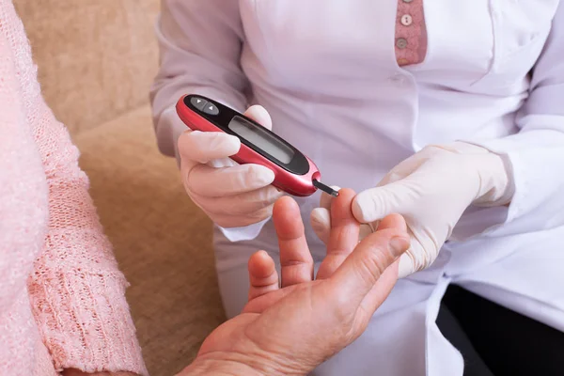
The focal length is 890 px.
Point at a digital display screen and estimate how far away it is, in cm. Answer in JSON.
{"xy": [261, 139], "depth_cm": 66.3}
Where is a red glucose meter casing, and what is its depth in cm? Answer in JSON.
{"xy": [249, 151], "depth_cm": 65.3}
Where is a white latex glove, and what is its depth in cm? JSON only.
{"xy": [430, 196], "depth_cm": 67.3}
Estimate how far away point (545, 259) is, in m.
0.75
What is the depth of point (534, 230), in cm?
75.8
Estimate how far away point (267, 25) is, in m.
0.72
